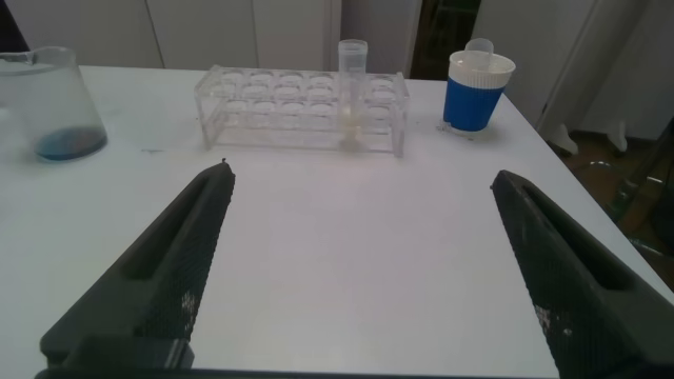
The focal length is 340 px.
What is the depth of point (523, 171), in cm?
39.9
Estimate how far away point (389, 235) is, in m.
0.32
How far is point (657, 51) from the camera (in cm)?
155.6
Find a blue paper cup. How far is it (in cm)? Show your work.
Position in the image: (476, 83)
Edges: (446, 88), (499, 94)
Size in the image = sqrt((499 - 446)**2 + (94 - 88)**2) = 53 px
True size ~ 6.4 cm
Distance = focal length * true size / size in the image = 340 * 6.4 / 53 = 41.1 cm
